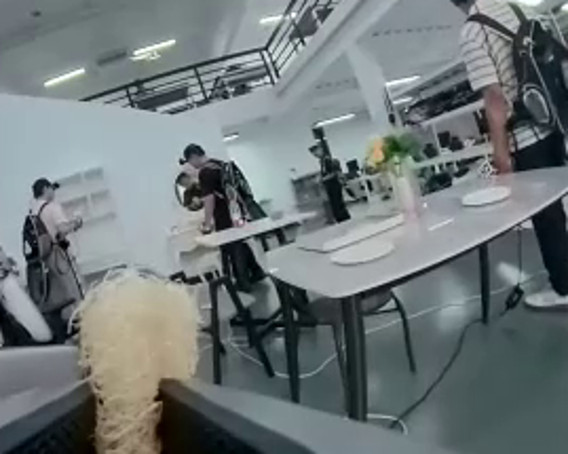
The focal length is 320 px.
Query: I need the depth offset of point [93, 172] relative to the pale yellow loofah scrubber @ [136, 376], please.
(a) 5.11 m (b) 3.41 m
Result: b
Query: distance camera point [336, 271]
(a) 0.26 m (b) 0.79 m (c) 0.45 m
Result: b
Query: Is point [353, 106] at less than 15 m from the camera?
(a) No (b) Yes
Result: b
Query: Tell me the distance from the viewpoint to point [357, 406].
(a) 0.44 m (b) 0.74 m
Result: b
Query: For point [260, 433] and point [169, 212], which is farther from the camera?
(a) point [260, 433] (b) point [169, 212]
Result: b
Query: Tell me if point [131, 39] is beyond 3.2 m from the camera.
(a) Yes (b) No
Result: a
